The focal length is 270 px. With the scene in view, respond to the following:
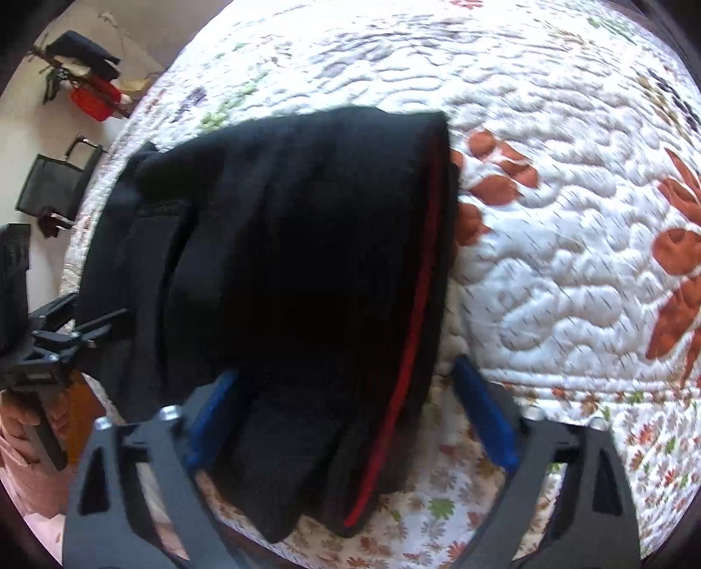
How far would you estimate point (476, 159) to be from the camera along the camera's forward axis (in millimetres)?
115

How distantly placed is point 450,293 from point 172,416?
0.119 meters

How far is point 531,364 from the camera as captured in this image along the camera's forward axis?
96mm

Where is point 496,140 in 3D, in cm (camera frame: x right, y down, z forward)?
(7.6, -7.8, 11.2)

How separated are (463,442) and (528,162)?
5.50 inches

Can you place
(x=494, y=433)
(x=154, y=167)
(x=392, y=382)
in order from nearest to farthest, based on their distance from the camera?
(x=494, y=433), (x=392, y=382), (x=154, y=167)

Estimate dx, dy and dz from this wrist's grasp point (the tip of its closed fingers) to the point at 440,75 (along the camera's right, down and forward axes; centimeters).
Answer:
(5.8, -17.9, 0.3)

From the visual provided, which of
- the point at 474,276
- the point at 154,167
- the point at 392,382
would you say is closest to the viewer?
the point at 392,382

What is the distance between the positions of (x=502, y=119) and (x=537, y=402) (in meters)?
0.149

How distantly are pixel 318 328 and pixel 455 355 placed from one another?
6.1 centimetres

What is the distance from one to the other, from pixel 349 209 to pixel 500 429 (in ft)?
0.279

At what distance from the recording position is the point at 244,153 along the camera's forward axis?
0.106m

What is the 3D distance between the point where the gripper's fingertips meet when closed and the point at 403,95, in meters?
0.164

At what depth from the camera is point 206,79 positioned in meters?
0.275

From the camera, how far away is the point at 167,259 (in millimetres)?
118

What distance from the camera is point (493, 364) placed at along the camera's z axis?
0.340 feet

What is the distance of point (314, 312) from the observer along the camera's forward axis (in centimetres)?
9.4

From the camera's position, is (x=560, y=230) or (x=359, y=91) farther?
(x=359, y=91)

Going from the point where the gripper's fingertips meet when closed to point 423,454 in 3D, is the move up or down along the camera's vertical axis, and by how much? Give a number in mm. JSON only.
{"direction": "down", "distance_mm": 40}

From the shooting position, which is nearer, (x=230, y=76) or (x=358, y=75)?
(x=358, y=75)

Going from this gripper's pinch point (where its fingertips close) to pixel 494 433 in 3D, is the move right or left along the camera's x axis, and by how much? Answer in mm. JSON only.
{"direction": "right", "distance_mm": 44}

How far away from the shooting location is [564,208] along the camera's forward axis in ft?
0.311

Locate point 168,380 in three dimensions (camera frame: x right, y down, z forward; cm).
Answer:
(-10.2, 5.1, 11.7)

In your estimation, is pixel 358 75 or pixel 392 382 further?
pixel 358 75

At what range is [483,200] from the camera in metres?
0.111

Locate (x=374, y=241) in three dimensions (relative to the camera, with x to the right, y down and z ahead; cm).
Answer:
(0.7, -1.5, 8.5)

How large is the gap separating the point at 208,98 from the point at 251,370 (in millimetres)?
339
